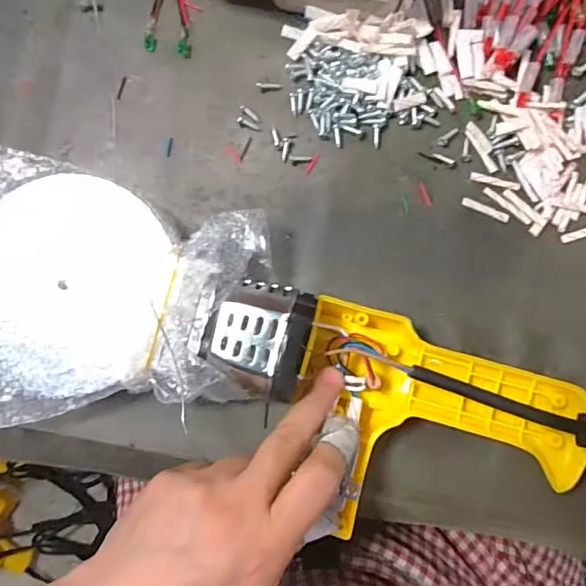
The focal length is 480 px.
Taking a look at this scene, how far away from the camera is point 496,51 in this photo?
11.15 inches

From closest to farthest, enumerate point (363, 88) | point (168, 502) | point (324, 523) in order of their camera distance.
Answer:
point (168, 502) < point (324, 523) < point (363, 88)

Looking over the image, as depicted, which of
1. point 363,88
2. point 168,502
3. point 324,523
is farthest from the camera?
point 363,88

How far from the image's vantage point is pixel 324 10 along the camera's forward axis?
27.8 centimetres

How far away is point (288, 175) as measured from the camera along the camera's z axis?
0.944ft

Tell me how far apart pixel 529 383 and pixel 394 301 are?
0.081m

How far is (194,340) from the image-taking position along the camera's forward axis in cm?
23.8

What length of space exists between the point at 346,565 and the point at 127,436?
0.171 meters

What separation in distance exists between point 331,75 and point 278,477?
8.78 inches

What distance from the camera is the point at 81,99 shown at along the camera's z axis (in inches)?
11.43

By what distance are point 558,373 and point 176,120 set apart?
269mm

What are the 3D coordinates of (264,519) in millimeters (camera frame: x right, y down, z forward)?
(-12, 97, 208)

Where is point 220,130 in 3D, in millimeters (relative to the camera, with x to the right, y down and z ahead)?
(-44, -98, 291)

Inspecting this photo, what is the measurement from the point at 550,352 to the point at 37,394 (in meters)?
0.282

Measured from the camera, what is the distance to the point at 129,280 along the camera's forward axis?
257mm

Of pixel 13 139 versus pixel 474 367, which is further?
pixel 13 139

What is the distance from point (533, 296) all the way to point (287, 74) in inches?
7.69

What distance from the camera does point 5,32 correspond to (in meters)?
0.294

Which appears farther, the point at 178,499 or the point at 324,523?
the point at 324,523

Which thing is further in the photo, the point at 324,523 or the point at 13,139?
the point at 13,139

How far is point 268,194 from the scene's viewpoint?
0.287 metres

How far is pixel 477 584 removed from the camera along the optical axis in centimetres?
36.4

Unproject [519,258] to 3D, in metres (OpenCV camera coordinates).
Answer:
(0.132, -0.020, 0.284)
